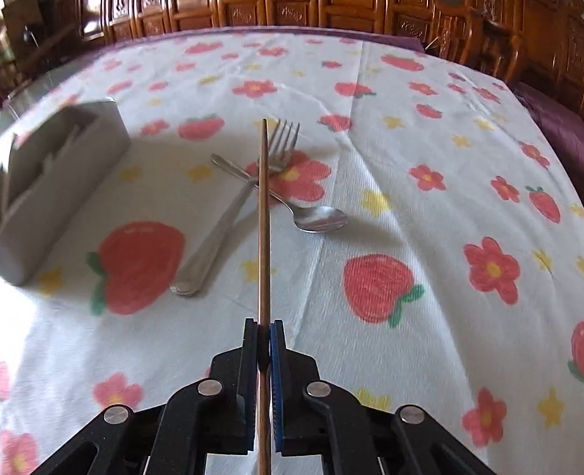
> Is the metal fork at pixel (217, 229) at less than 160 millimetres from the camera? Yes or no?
No
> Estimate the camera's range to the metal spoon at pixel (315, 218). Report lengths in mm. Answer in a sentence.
The range from the camera to the metal spoon at pixel (315, 218) is 198 millimetres.
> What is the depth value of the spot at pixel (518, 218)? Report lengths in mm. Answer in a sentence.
The spot at pixel (518, 218) appears at a camera distance of 221 millimetres.
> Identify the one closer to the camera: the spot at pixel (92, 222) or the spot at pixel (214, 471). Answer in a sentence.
Weighing the spot at pixel (92, 222) against the spot at pixel (214, 471) for camera distance, the nearer is the spot at pixel (214, 471).
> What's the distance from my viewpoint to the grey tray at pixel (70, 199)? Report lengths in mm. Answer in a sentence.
From the look of it, the grey tray at pixel (70, 199) is 214 millimetres from the camera.
